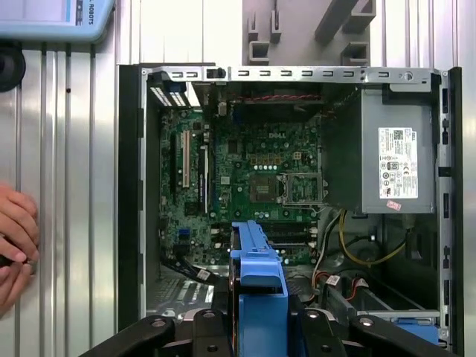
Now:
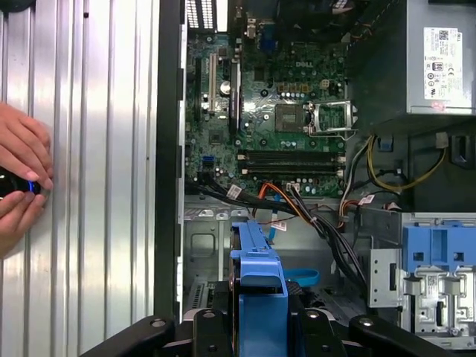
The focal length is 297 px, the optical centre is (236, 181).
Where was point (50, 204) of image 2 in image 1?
[37, 271]
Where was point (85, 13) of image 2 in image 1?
[68, 89]
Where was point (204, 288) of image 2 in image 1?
hidden
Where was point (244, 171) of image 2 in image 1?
[217, 245]
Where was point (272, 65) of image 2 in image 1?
[245, 137]
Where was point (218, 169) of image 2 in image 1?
[193, 242]
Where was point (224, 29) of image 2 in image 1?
[198, 105]
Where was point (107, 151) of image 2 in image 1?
[90, 221]
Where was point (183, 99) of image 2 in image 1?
[143, 208]
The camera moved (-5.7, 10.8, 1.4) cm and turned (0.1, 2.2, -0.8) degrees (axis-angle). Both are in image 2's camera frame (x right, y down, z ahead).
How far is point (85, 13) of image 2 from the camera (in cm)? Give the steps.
Same point in image 1: (68, 89)
Lens distortion: small
Without the rotation = (68, 89) rotated by (-0.1, -2.2, 0.8) degrees = (54, 85)
Shift in y = 85 - 13 = 72 px
Pixels from centre = 85 - 181 = -96 px
Depth = (focal length × move down - pixels from centre × move ahead) / shift = (297 × 10.8 - (-96) × 1.4) / 72 = (3207.6 - (-134.4)) / 72 = 3342 / 72 = 46.4 cm
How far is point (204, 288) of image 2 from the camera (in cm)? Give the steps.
Same point in image 1: hidden, so can't triangulate
Depth ≈ 42.1 cm
